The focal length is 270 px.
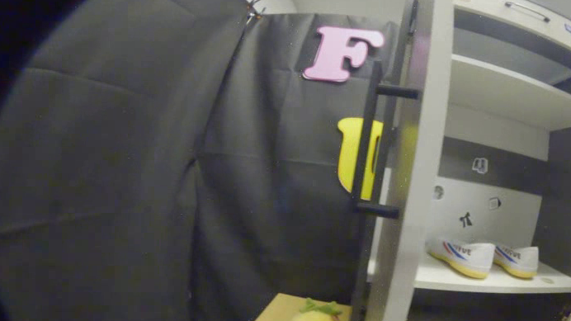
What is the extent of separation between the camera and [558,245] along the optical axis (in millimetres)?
368

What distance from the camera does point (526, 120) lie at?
0.517m

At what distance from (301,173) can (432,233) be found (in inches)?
19.97

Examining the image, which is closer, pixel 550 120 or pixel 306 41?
pixel 550 120

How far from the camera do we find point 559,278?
285mm

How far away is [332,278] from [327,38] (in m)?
1.111

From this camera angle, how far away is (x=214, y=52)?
101.0 centimetres

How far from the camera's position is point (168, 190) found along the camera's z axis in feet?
2.884

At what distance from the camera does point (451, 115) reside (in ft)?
2.008

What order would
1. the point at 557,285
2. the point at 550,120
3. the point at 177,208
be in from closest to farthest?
the point at 557,285 < the point at 550,120 < the point at 177,208

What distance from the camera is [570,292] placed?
23.0 cm

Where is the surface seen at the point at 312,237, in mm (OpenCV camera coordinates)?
(90, 312, 908)

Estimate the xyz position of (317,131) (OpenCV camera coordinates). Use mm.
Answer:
(111, -120, 959)

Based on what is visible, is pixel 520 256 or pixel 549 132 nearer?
pixel 520 256

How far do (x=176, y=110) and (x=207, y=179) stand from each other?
0.331 metres

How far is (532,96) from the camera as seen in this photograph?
0.373 m

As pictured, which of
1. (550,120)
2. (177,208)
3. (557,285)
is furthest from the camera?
(177,208)

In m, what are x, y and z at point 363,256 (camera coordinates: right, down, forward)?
(0.122, 0.176, 0.385)

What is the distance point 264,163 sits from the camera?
3.222ft

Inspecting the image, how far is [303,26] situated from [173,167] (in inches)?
33.38

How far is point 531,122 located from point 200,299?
1461 millimetres

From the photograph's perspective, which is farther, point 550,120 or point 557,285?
point 550,120

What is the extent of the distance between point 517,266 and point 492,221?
0.813 feet
